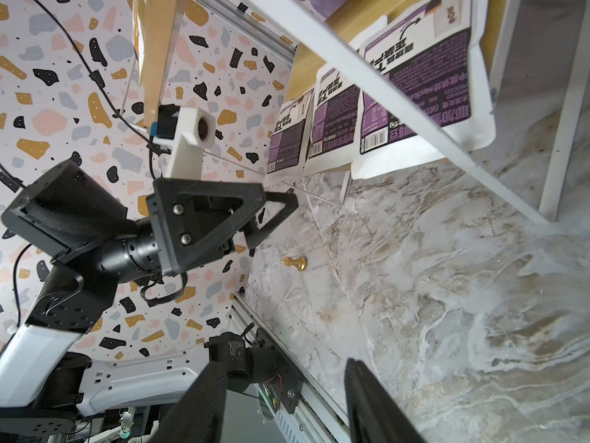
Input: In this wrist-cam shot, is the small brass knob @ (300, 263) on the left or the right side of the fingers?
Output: Right, no doubt.
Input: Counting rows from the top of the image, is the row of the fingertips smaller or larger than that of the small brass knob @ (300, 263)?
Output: The row number is larger for the fingertips.
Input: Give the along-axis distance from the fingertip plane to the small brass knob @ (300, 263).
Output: 38.4 centimetres or so.
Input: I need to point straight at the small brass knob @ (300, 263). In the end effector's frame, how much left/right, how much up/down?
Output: Move 2.6 centimetres to the right and 21.2 centimetres down.
